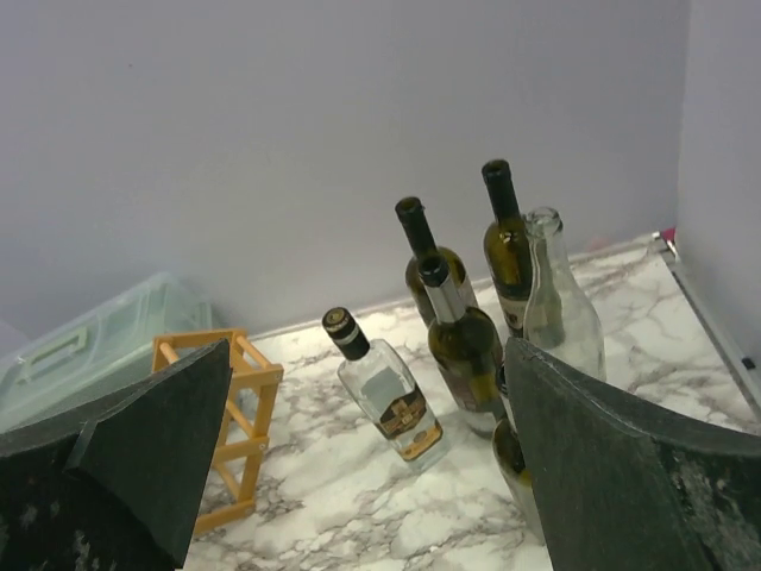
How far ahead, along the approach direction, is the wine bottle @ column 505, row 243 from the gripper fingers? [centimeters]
30.7 centimeters along the approach axis.
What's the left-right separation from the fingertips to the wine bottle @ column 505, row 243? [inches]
5.8 inches right.
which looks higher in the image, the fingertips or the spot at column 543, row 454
The fingertips are higher in the image.
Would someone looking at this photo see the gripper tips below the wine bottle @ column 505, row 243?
Yes.
